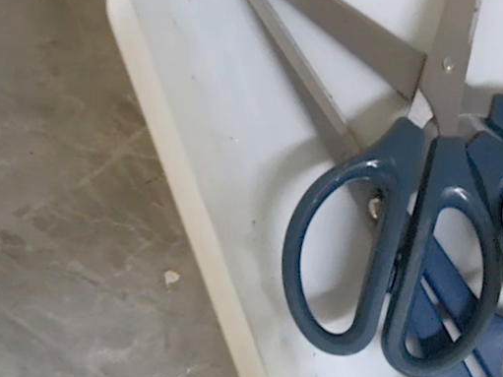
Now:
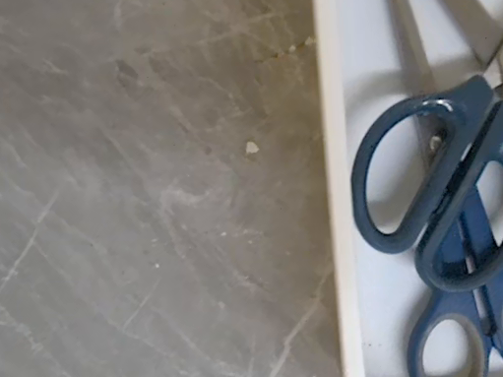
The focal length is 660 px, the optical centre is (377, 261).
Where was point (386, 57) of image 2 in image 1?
[296, 127]
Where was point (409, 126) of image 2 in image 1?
[340, 197]
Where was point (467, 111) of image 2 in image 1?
[397, 164]
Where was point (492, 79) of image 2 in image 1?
[420, 115]
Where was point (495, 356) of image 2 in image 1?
out of view
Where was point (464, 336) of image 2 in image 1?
out of view
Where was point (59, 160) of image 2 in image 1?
out of view
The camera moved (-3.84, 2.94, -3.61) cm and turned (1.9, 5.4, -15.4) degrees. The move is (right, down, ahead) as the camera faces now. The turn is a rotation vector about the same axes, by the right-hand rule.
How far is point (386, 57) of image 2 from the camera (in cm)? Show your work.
In image 1: (296, 127)
Lens distortion: small, but non-square pixels can throw off triangulation
Depth by eye ≈ 24.5 cm
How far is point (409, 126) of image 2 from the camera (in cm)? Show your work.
In image 1: (340, 197)
Lens distortion: small, but non-square pixels can throw off triangulation
Depth by eye ≈ 24.9 cm
